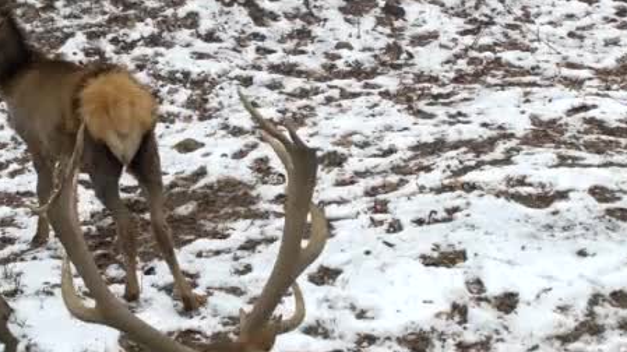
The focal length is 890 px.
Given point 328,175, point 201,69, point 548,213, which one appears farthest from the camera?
point 201,69

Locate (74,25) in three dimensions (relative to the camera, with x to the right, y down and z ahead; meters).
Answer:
(-2.76, -1.73, 10.26)

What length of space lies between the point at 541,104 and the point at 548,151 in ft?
4.14

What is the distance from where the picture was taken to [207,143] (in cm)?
820

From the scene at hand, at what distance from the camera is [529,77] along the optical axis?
9.26 m

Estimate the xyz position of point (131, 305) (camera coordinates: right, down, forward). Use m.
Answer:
(-1.19, 0.85, 5.86)

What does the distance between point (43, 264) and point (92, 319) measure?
2913mm

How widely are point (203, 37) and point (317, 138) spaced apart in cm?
271

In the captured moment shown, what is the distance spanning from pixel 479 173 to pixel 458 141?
35.9 inches

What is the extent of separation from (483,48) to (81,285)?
569 centimetres

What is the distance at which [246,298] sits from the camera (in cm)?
589

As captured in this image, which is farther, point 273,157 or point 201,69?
point 201,69

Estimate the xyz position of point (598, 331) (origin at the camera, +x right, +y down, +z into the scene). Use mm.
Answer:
(1700, 929, 5260)

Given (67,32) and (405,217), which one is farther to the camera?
(67,32)

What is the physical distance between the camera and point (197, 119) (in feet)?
28.8

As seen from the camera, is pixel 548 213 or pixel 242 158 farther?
pixel 242 158

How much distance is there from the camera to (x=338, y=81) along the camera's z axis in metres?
9.42

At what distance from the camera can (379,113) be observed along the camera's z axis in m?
8.57

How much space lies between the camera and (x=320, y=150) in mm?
7885

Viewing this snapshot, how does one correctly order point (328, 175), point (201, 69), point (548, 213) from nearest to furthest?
1. point (548, 213)
2. point (328, 175)
3. point (201, 69)

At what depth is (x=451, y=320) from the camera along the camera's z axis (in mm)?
5424

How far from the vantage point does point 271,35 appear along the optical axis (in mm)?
10222

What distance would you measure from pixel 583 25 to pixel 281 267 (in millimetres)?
7808
